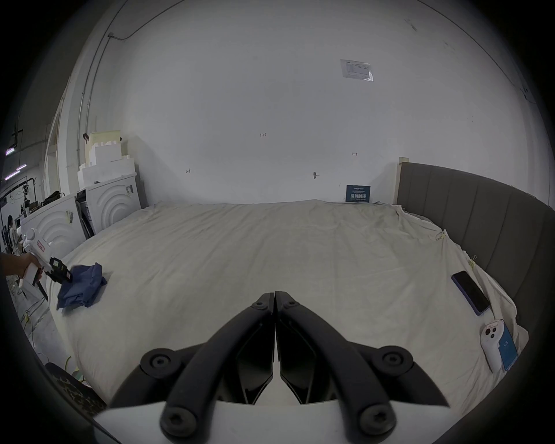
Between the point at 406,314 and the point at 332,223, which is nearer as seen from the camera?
the point at 406,314

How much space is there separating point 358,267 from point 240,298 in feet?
1.039

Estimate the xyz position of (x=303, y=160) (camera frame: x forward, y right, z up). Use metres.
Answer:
(1.021, 0.170, 0.404)

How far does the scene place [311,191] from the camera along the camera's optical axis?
108.6 cm

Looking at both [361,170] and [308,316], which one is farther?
[361,170]

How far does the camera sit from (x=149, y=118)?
102.3cm

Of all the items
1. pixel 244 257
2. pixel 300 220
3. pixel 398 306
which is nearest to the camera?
pixel 398 306

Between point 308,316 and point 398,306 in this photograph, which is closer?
point 308,316

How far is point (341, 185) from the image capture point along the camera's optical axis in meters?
1.039

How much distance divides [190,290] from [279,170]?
91.7 centimetres

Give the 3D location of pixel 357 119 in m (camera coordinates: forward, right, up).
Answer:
(0.857, 0.522, 0.674)

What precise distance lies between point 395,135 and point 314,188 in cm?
71.7

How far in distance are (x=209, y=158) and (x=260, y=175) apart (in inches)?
16.63

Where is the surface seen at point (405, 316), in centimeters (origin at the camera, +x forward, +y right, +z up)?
(23.4, 26.3, -19.4)

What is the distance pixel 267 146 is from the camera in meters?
1.018

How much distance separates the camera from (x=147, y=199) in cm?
133.4

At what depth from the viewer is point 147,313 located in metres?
0.259

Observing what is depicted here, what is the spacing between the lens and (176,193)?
1.252m

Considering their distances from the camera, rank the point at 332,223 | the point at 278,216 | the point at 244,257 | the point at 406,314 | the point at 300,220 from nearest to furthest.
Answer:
the point at 406,314 → the point at 244,257 → the point at 332,223 → the point at 300,220 → the point at 278,216

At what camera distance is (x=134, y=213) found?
3.315 ft

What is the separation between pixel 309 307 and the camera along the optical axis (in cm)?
30.6

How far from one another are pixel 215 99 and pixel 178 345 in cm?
136.4

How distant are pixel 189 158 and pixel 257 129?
1.969ft
